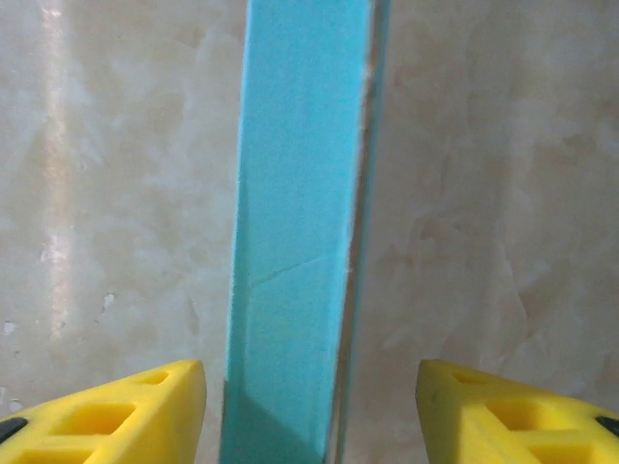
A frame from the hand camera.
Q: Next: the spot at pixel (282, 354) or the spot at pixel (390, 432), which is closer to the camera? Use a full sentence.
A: Of the spot at pixel (282, 354) and the spot at pixel (390, 432), nearest the camera position is the spot at pixel (282, 354).
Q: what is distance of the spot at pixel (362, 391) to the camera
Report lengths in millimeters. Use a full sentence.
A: Along the camera's viewing axis, the spot at pixel (362, 391) is 234 mm out.
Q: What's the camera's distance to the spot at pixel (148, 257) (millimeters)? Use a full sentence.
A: The camera sees the spot at pixel (148, 257) at a depth of 208 mm.
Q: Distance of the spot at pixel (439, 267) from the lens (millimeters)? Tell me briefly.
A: The spot at pixel (439, 267) sits 227 mm from the camera.
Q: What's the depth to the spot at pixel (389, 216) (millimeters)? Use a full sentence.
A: The spot at pixel (389, 216) is at a depth of 219 mm.
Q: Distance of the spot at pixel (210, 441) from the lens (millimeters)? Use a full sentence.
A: The photo places the spot at pixel (210, 441) at a depth of 228 mm.
